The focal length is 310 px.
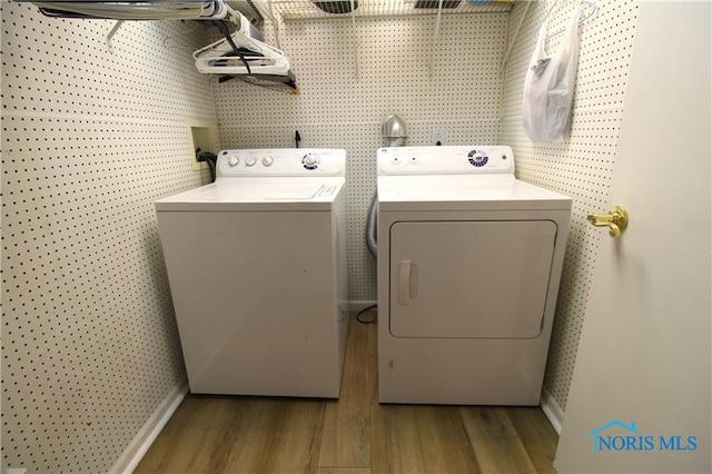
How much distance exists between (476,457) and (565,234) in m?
0.94

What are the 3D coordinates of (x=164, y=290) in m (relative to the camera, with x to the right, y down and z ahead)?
(-0.88, 0.25, 1.42)

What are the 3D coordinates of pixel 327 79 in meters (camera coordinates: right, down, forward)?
(-0.18, -0.98, 1.91)

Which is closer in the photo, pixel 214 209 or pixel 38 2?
pixel 38 2

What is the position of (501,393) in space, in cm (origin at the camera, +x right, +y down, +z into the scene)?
(66, 71, 141)

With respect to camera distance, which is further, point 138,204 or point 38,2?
point 138,204

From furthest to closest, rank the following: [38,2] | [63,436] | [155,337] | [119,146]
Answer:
1. [155,337]
2. [119,146]
3. [63,436]
4. [38,2]

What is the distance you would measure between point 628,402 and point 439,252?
2.19ft

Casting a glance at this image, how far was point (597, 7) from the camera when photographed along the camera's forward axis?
3.51 ft

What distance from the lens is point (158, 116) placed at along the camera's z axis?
1374 mm

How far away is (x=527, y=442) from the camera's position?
1269mm

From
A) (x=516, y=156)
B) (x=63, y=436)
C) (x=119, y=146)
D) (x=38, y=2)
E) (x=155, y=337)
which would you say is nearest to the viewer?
(x=38, y=2)

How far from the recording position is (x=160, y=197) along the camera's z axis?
1378 mm

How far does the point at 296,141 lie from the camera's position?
201 cm

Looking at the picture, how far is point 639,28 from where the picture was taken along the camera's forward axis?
0.72 metres

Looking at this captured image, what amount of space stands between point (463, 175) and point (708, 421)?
134 cm

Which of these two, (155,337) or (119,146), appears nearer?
(119,146)

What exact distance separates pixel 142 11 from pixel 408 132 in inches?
57.3

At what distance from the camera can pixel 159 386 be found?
4.50 ft

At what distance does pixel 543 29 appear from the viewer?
1.31 m

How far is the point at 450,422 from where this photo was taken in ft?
4.50

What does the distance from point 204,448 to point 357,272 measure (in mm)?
1310

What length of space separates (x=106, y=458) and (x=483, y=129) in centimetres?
238
